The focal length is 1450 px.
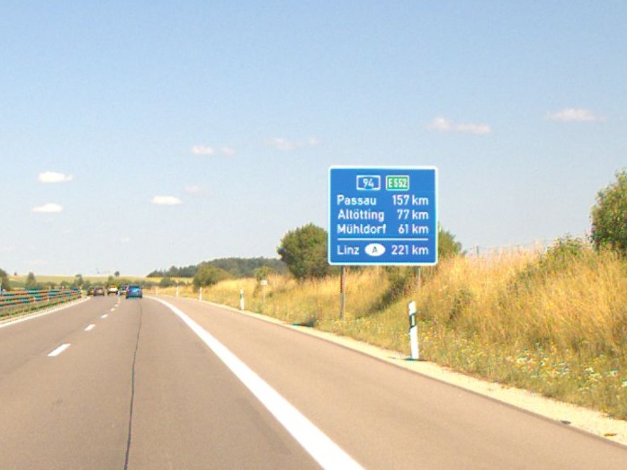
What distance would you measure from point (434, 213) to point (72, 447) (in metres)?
44.8

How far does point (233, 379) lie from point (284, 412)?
516 cm

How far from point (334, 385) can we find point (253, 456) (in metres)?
7.74

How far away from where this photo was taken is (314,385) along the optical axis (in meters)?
20.4

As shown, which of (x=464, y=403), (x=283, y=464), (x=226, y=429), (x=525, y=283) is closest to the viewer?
(x=283, y=464)

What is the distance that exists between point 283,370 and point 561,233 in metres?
12.3

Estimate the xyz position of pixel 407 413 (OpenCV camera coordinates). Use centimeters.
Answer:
(104, 190, 1628)

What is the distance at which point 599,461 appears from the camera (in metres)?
12.3

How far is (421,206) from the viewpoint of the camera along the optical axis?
4708 centimetres

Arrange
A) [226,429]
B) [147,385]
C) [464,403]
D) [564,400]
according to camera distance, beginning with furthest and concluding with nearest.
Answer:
[147,385], [564,400], [464,403], [226,429]

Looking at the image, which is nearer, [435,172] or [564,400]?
[564,400]

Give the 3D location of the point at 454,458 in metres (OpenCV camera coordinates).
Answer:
(1.19, 1.81, 12.37)

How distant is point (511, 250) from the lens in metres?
41.8

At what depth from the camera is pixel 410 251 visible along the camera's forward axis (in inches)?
1851

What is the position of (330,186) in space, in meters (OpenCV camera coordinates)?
(0.52, -1.49, 46.86)

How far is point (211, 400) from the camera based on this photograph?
59.2 feet

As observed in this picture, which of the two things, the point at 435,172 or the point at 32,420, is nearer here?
the point at 32,420

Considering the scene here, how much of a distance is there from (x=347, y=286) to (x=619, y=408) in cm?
4298

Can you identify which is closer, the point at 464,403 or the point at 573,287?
the point at 464,403

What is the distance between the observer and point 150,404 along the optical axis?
1752cm

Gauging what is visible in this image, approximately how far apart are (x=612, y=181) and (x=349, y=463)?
24.1 m

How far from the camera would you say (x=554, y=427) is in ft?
48.9

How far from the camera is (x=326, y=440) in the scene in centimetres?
1363
